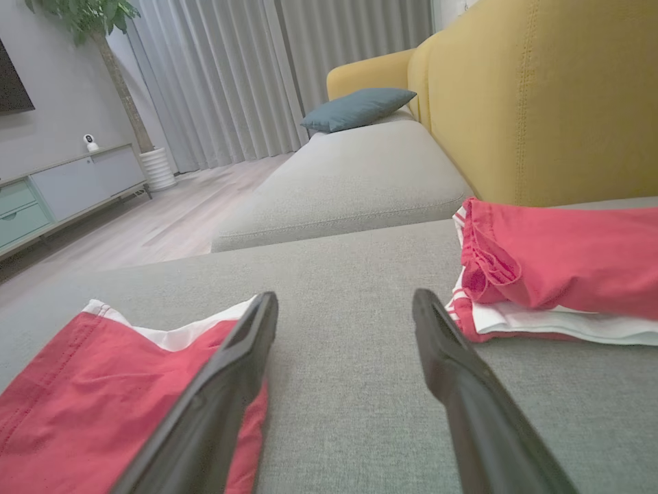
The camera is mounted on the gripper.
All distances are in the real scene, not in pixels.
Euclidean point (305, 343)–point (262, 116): 387.8 cm
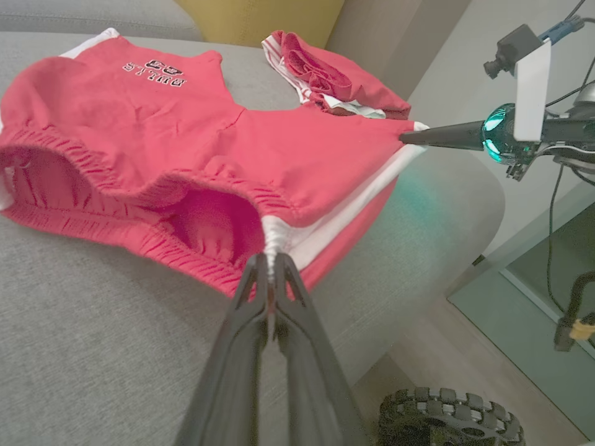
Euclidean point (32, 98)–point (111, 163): 6.9 cm
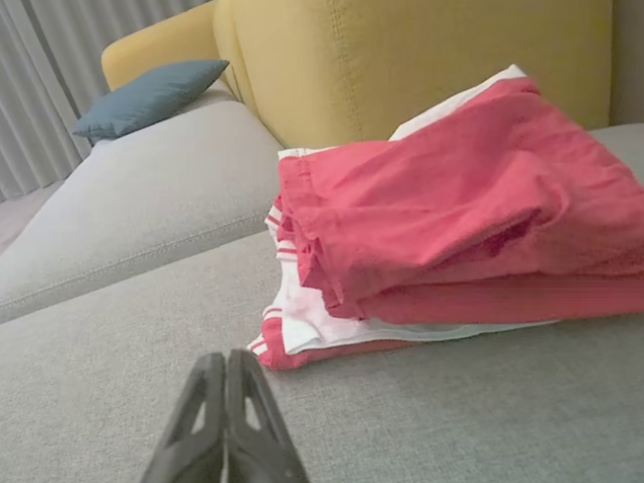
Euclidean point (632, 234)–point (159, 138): 118.8 cm
